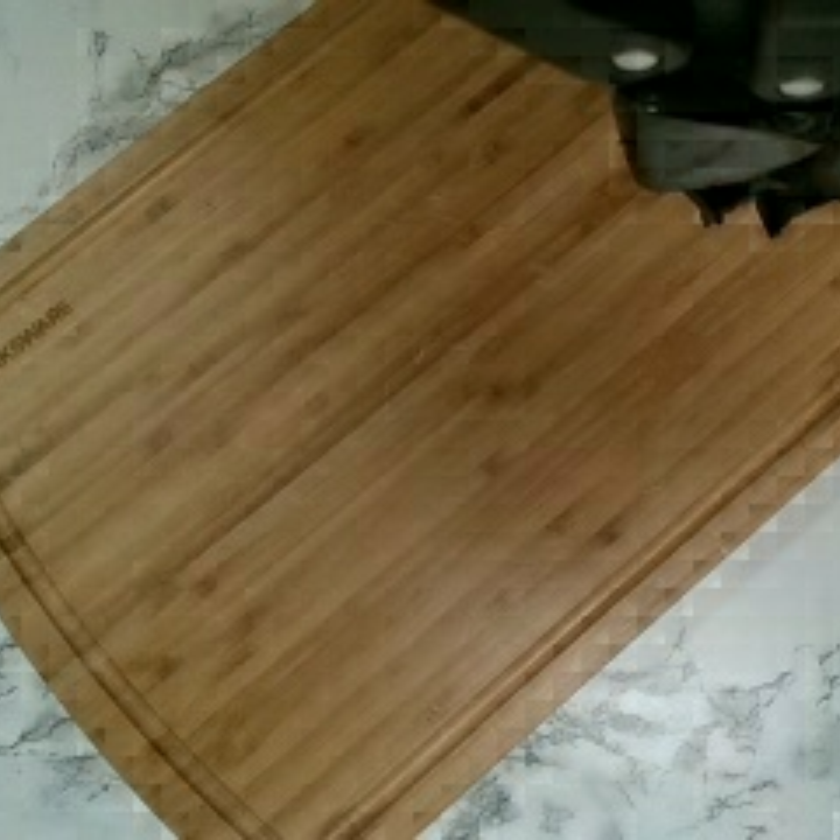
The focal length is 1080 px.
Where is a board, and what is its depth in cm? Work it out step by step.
Position in the image: (376, 456)
Endpoints: (204, 89), (667, 604)
Size in pixels = √((667 - 204)² + (604 - 89)²) = 693 px
Real size ≈ 29.4 cm
Depth = focal length · real size / size in pixels = 1080 · 29.4 / 693 = 45.8 cm
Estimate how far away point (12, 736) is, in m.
0.420
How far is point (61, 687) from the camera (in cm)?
42.3
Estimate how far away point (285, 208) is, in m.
0.454
